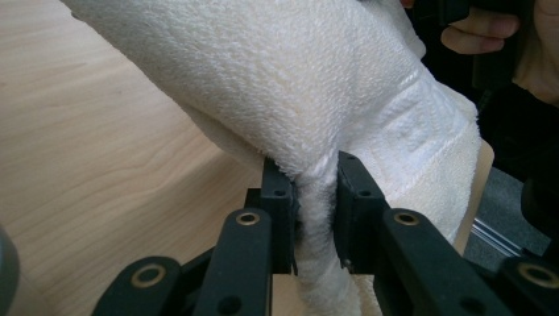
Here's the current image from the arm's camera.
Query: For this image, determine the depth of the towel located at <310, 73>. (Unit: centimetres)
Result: Looks like 9 cm.
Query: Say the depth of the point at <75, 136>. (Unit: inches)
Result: I'd say 10 in.
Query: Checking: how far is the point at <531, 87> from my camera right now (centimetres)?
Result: Close to 21 cm.
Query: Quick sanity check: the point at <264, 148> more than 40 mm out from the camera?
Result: Yep.
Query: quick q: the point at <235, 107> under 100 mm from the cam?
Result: Yep.
